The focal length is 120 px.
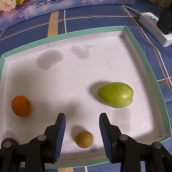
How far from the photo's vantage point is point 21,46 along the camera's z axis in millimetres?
211

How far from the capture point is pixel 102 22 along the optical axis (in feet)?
0.89

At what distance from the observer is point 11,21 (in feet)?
0.98

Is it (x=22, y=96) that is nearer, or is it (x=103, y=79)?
(x=22, y=96)

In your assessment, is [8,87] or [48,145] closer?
[48,145]

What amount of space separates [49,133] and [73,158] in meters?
0.10

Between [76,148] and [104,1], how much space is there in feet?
1.37

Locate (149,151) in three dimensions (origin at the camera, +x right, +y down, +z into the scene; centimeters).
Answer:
(4.7, 4.7, 6.4)

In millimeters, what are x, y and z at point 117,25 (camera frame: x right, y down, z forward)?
(86, -162, 269)

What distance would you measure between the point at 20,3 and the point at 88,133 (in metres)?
0.42

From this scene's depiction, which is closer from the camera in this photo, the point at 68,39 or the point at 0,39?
the point at 68,39

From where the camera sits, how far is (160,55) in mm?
216

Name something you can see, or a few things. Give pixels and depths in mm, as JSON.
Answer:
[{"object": "white power strip", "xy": [157, 33], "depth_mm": 236}, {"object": "small yellow-brown fruit", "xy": [84, 139], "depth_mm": 144}, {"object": "large green guava-like fruit", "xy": [116, 95], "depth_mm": 153}]

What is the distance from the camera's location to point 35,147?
63 mm

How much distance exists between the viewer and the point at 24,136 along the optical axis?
6.57 inches

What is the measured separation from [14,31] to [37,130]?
1.041ft

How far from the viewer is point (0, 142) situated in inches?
5.89

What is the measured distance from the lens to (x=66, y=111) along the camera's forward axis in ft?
0.60
